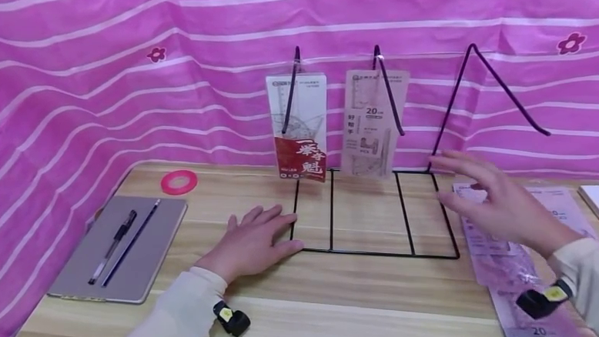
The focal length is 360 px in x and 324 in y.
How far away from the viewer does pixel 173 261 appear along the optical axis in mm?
555

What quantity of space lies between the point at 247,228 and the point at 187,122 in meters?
0.258

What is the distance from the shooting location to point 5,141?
43.6 cm

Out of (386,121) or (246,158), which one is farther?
(246,158)

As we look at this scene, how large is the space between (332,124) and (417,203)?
0.212m

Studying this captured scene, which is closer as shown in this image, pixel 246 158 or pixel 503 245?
pixel 503 245

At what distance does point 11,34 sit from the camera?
386 millimetres

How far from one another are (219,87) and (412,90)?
0.309 metres

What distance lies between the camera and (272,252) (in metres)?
0.509

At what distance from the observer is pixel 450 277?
1.721 ft

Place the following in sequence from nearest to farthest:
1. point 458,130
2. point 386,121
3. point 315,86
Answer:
point 315,86, point 386,121, point 458,130

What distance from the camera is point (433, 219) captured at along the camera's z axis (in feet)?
1.991

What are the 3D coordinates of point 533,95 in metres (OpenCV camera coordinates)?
(0.358, -0.125, 0.573)

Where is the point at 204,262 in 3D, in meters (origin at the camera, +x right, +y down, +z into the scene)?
(-0.126, 0.137, 0.465)

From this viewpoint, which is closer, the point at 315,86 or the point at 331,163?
the point at 315,86

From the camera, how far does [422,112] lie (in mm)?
617

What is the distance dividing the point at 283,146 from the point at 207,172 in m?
0.215

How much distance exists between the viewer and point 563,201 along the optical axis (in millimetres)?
624

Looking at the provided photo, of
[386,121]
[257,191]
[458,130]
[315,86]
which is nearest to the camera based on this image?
[315,86]

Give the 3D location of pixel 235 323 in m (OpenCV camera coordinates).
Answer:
(-0.080, 0.215, 0.445)

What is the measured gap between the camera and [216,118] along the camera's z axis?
2.109 feet

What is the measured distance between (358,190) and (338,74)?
0.241 metres

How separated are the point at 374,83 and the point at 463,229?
30.0cm
